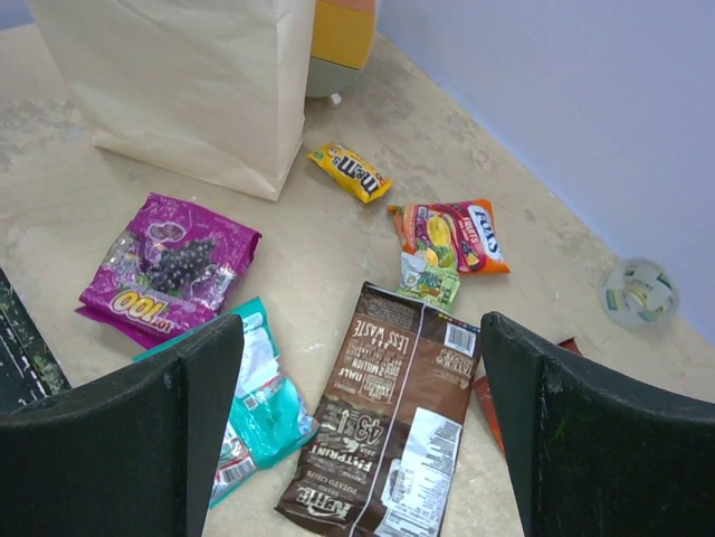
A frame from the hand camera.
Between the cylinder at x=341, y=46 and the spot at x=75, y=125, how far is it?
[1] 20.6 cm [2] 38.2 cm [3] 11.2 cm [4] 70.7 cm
2
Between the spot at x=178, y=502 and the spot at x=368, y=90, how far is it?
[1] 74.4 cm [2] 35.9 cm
1
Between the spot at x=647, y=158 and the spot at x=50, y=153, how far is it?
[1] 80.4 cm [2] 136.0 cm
1
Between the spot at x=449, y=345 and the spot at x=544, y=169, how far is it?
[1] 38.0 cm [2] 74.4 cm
1
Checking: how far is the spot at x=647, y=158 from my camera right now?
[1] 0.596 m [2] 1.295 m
1
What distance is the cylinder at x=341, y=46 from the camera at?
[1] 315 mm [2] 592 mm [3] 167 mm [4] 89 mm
2
